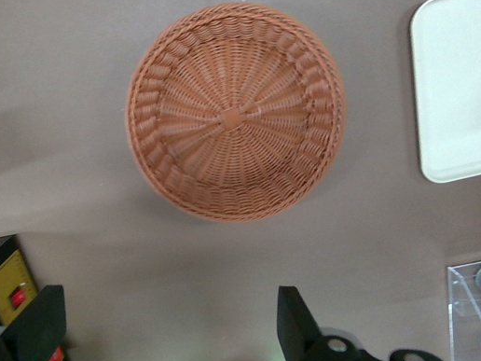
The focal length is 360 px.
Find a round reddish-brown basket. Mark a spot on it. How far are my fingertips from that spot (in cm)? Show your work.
Where the fingertips would meet: pixel (174, 291), depth ≈ 16.3 cm
Round reddish-brown basket: pixel (237, 104), depth ≈ 51.8 cm
Forward = object depth - fingertip depth = 51.8 - 16.3 = 35.5 cm
Right of the fingertips ≈ 6.4 cm
Down from the fingertips ≈ -15.3 cm
Total distance = √(forward² + right² + down²) = √(35.5² + 6.4² + (-15.3)²) = 39.2 cm
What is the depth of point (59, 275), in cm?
62.9
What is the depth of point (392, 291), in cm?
62.0
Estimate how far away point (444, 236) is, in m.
0.59
